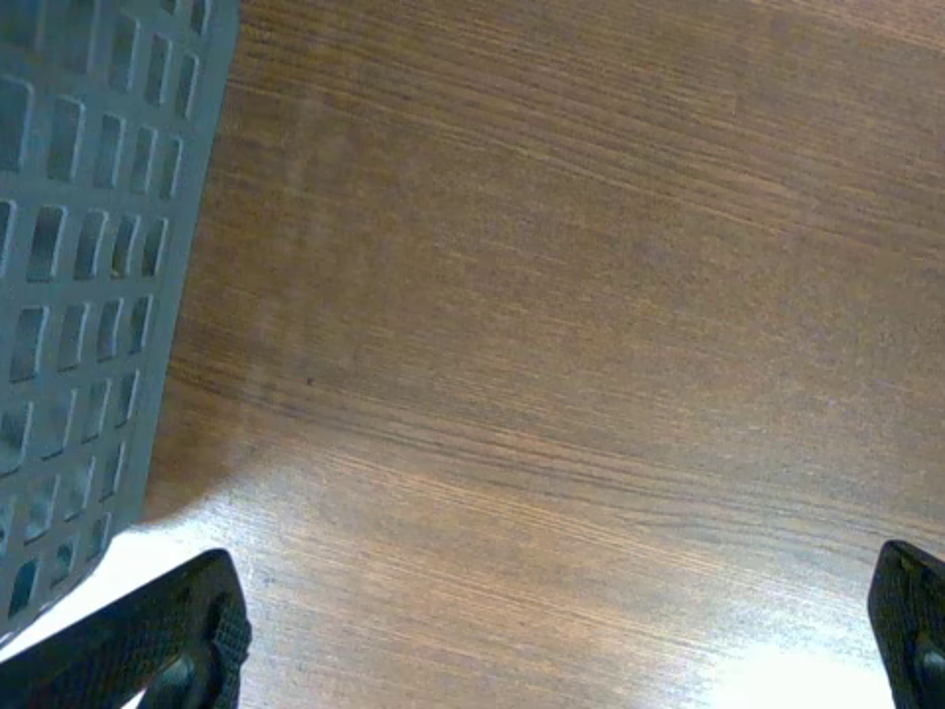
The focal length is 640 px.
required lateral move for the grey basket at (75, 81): left
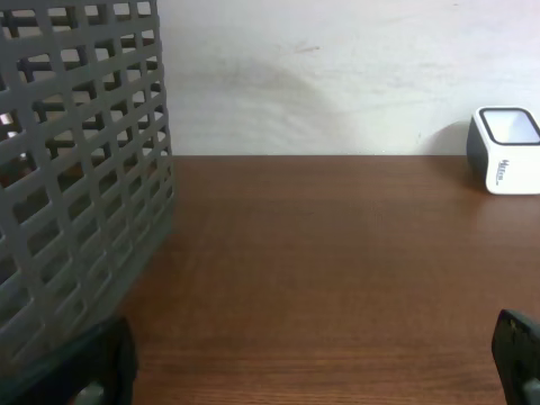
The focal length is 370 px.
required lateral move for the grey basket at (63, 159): left
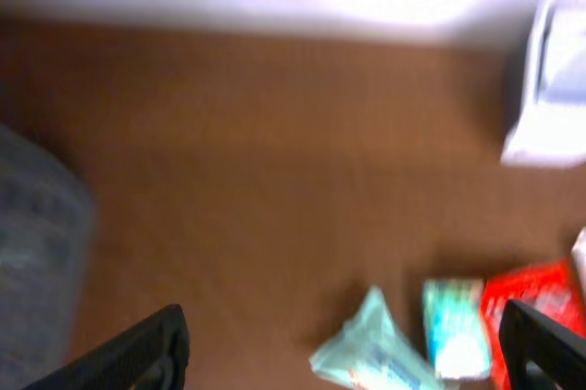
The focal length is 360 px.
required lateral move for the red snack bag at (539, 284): right
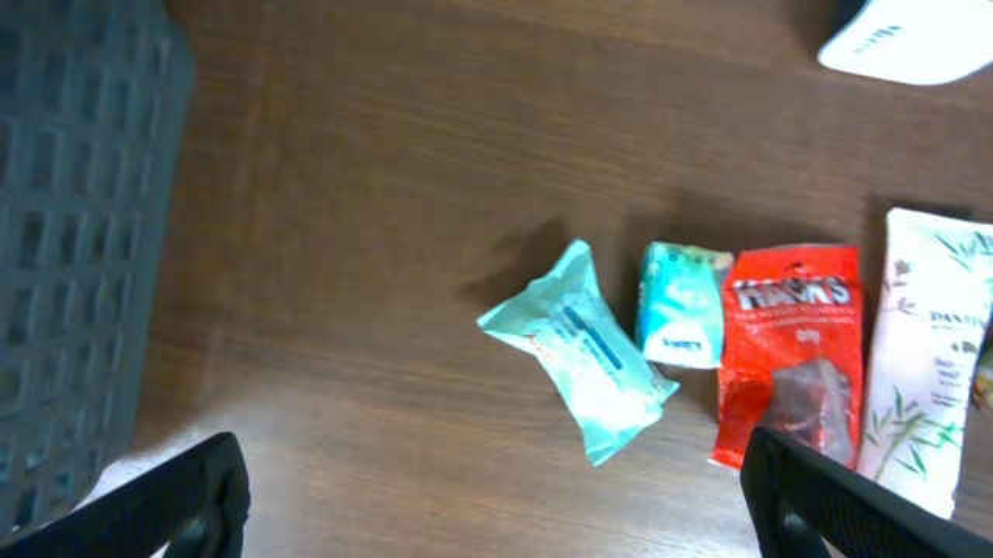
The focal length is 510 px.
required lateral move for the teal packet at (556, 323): right
